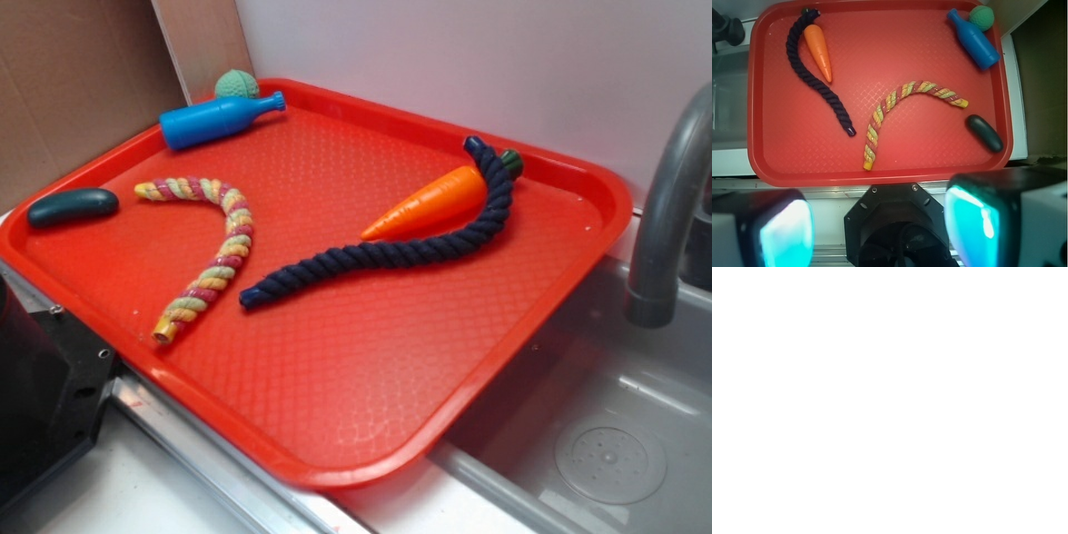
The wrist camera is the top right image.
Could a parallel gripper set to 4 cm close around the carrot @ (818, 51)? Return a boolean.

true

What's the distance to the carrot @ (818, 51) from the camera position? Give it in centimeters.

27.4 cm.

